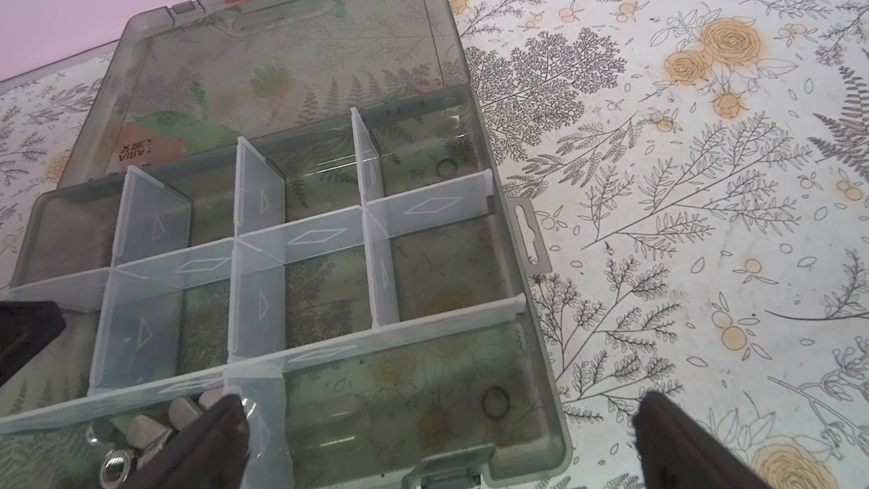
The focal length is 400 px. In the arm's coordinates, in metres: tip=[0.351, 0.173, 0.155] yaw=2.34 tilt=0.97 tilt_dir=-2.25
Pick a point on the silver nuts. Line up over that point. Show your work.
Silver nuts: at (139, 435)
Spot straight below the gripper: (481, 418)
Offset right in the picture ≈ -0.194 m
Offset up in the picture ≈ -0.007 m
Picture right, in the arm's axes = (cos(yaw), sin(yaw)) = (cos(2.34), sin(2.34)) = (-0.696, 0.718)
Picture up, in the arm's axes = (-sin(yaw), cos(yaw)) = (-0.718, -0.696)
Move = offset right × picture right + offset up × picture up = -0.194 × (-0.696, 0.718) + (-0.007) × (-0.718, -0.696) = (0.140, -0.134) m
Goal = tip + move = (0.351, 0.173) + (0.140, -0.134) = (0.491, 0.039) m
Distance to move = √(0.140² + (-0.134)²) = 0.194 m
Lined up before the move (within 0.02 m)? 0.194 ≥ 0.02, so no
